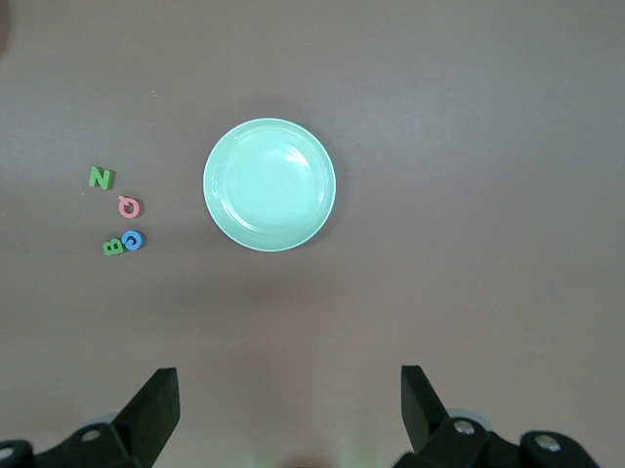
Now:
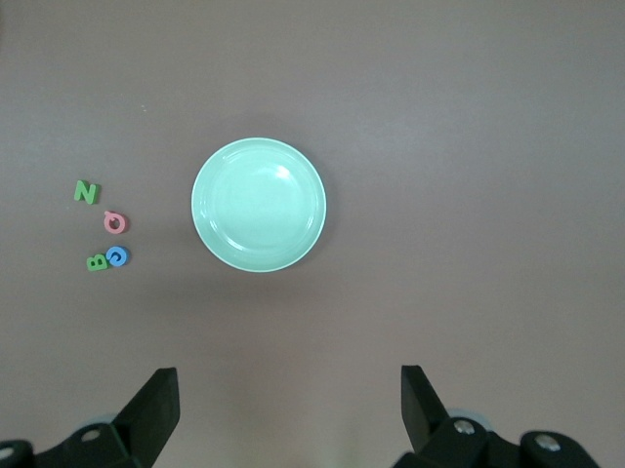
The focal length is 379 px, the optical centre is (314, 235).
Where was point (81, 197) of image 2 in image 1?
[96, 183]
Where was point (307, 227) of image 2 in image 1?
[317, 205]
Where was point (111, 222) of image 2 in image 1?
[126, 207]
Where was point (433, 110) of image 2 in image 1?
[439, 85]
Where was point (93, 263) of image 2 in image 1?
[109, 248]
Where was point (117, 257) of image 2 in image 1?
[132, 241]
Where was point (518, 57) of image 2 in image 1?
[524, 28]
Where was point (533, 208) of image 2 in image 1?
[543, 180]
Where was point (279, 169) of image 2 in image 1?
[289, 149]
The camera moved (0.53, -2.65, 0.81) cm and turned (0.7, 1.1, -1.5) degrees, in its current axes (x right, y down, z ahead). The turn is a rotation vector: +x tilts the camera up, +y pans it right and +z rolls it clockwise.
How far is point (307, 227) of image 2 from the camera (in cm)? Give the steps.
Same point in image 1: (317, 205)
Lens distortion: small
Corrected for the turn = (317, 205) rotated by (-0.7, -1.1, 1.5) degrees = (310, 210)
Shift in y = 210 - 227 = -17 px
Pixels from centre = 210 - 235 = -25 px
Depth = (focal length × move down - pixels from centre × move ahead) / shift = (379 × (-2.65) - (-25) × 0.81) / (-17) = (-1004.35 - (-20.25)) / (-17) = -984.1 / (-17) = 57.9 cm
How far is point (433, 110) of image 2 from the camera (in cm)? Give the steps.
Same point in image 1: (439, 85)
Lens distortion: small
Corrected for the turn = (439, 85) rotated by (-0.7, -1.1, 1.5) degrees = (434, 94)
Shift in y = 94 - 110 = -16 px
Pixels from centre = 94 - 235 = -141 px
Depth = (focal length × move down - pixels from centre × move ahead) / shift = (379 × (-2.65) - (-141) × 0.81) / (-16) = (-1004.35 - (-114.21)) / (-16) = -890.14 / (-16) = 55.6 cm
